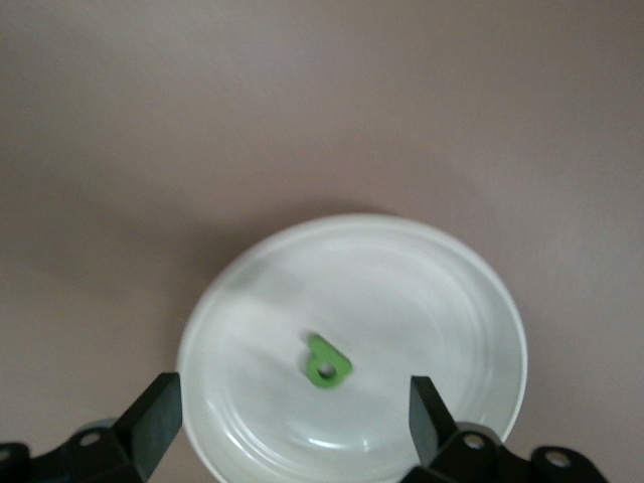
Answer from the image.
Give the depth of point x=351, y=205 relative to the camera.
221 millimeters
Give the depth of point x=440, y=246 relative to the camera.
208 millimeters
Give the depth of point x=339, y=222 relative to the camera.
201 millimeters
